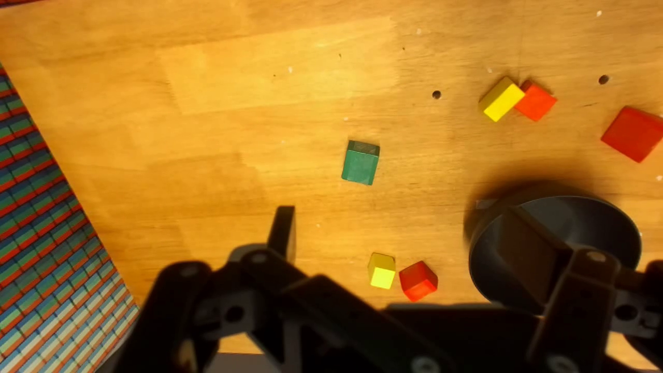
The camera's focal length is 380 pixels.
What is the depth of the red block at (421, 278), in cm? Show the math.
True size: about 4.7 cm
Edges: (402, 289), (433, 272)
Size in pixels = sqrt((433 - 402)^2 + (289 - 272)^2) = 35 px
Depth = focal length * true size / size in pixels = 380 * 4.7 / 35 = 51.0 cm
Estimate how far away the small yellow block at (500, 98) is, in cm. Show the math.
True size: about 2.7 cm
Edges: (491, 89), (510, 109)
Size in pixels = sqrt((510 - 491)^2 + (109 - 89)^2) = 28 px
Depth = focal length * true size / size in pixels = 380 * 2.7 / 28 = 36.6 cm
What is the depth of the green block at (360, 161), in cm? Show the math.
True size: about 4.6 cm
Edges: (356, 182), (365, 143)
Size in pixels = sqrt((365 - 356)^2 + (182 - 143)^2) = 40 px
Depth = focal length * true size / size in pixels = 380 * 4.6 / 40 = 43.7 cm
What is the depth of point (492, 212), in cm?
42.1
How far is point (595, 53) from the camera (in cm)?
36.5
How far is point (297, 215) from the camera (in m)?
0.52
